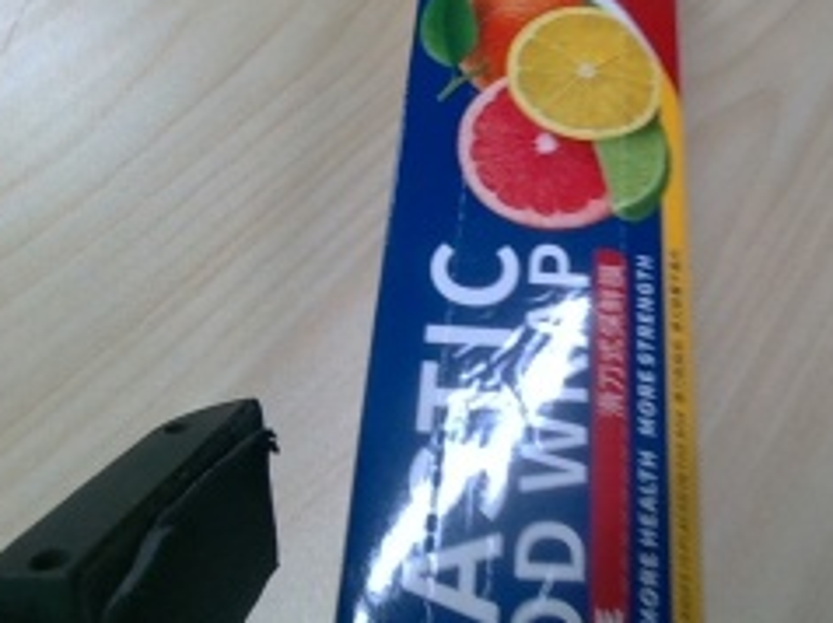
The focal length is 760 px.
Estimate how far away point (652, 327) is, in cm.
12.1
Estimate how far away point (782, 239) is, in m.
0.191
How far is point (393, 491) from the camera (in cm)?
11.0
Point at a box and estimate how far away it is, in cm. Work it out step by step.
Pixel: (533, 421)
Endpoints: (369, 385), (691, 385)
Apparent span = 691 - 369 = 322 px
Real span ≈ 5.0 cm
Distance = focal length · real span / apparent span = 760 · 5.0 / 322 = 11.8 cm
